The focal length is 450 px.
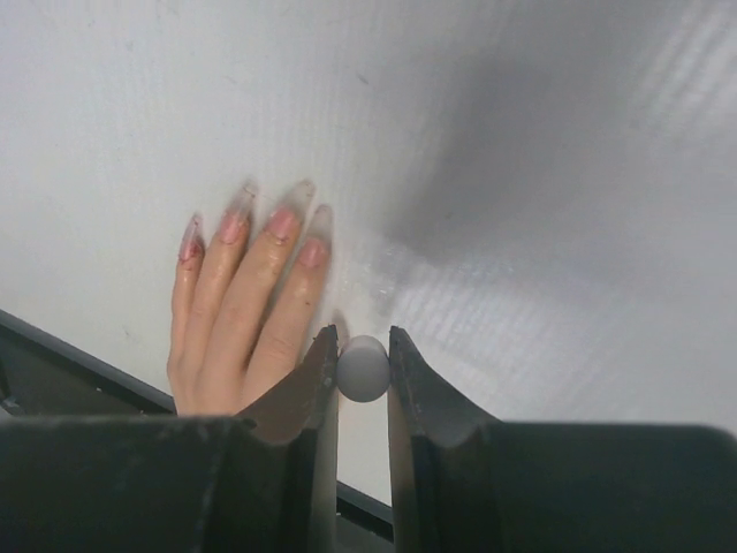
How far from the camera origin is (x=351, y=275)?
0.175m

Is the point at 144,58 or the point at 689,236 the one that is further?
the point at 144,58

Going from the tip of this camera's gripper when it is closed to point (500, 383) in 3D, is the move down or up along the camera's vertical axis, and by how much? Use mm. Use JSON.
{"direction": "down", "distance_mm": 23}

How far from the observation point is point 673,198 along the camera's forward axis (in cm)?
12.0

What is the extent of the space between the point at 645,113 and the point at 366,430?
182mm

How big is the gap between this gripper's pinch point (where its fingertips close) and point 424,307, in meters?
0.032

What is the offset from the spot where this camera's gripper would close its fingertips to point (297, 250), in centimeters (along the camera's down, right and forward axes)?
(-3.0, -2.6, 2.1)

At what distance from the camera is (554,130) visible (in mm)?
121

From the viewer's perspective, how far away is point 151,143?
6.86 inches

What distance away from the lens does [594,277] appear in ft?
0.459

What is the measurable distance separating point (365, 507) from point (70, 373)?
22.8 cm

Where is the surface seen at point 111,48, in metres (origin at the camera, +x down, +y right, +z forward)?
(-0.082, -0.091, 0.157)

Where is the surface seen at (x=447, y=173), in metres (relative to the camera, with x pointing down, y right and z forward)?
(-0.034, 0.024, 0.138)

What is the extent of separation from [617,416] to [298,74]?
6.49 inches

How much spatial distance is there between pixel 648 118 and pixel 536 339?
8.0cm

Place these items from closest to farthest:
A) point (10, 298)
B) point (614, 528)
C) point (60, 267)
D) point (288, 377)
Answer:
1. point (614, 528)
2. point (288, 377)
3. point (60, 267)
4. point (10, 298)

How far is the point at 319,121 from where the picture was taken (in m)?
0.144

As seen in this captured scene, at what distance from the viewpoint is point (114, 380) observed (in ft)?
1.021

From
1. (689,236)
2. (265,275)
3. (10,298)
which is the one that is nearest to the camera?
(689,236)

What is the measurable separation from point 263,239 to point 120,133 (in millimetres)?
74

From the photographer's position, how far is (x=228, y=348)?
18.9 cm

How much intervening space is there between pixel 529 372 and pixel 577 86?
0.102 metres

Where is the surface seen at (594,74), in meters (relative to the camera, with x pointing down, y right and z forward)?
(-0.052, 0.056, 0.110)

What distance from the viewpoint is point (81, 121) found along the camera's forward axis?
18.1 centimetres

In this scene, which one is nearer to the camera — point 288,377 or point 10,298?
point 288,377

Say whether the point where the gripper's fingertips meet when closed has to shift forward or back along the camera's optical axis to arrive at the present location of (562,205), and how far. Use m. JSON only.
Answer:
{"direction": "back", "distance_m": 0.018}

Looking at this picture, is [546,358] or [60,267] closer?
[546,358]
